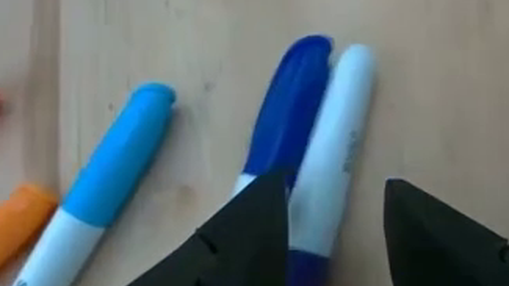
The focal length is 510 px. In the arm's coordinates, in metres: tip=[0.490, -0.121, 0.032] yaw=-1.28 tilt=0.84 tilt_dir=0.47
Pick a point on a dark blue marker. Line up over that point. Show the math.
Dark blue marker: at (288, 99)
Going straight down, the gripper lands at: (337, 202)
Gap right in the image: about -0.010 m
Gap up in the image: about 0.025 m
Image right, in the arm's axes = (cos(yaw), sin(yaw)) = (cos(-1.28), sin(-1.28)) = (0.287, -0.958)
Image up, in the arm's axes = (-sin(yaw), cos(yaw)) = (0.958, 0.287)
Move = gap right * image right + gap up * image up = -0.010 * (0.287, -0.958) + 0.025 * (0.958, 0.287) = (0.021, 0.017) m
Goal = tip + move = (0.490, -0.121) + (0.021, 0.017) = (0.511, -0.104) m
Distance to move = sqrt(0.021^2 + 0.017^2) = 0.027 m
Lined up before moving (within 0.02 m)? 0.027 >= 0.02, so no
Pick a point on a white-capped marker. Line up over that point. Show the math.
White-capped marker: at (335, 130)
Going straight down, the gripper lands at: (337, 202)
Gap right in the image: about 0.001 m
Gap up in the image: about 0.016 m
Image right, in the arm's axes = (cos(yaw), sin(yaw)) = (cos(-1.28), sin(-1.28)) = (0.287, -0.958)
Image up, in the arm's axes = (-sin(yaw), cos(yaw)) = (0.958, 0.287)
Move = gap right * image right + gap up * image up = 0.001 * (0.287, -0.958) + 0.016 * (0.958, 0.287) = (0.016, 0.004) m
Goal = tip + move = (0.490, -0.121) + (0.016, 0.004) = (0.506, -0.117) m
Distance to move = sqrt(0.016^2 + 0.004^2) = 0.016 m
Lined up before moving (within 0.02 m)? 0.016 < 0.02, so yes
